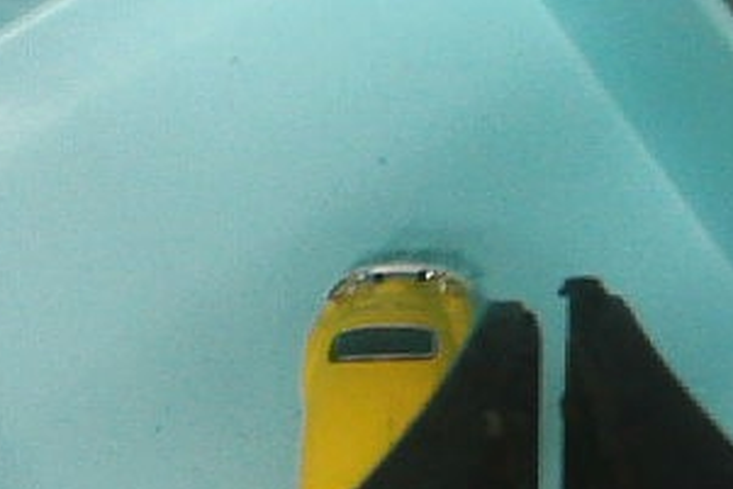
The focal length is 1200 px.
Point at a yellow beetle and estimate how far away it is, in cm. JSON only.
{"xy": [390, 329], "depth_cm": 29.6}
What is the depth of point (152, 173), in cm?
33.9
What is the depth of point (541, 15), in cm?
35.0
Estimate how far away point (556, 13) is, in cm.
34.3
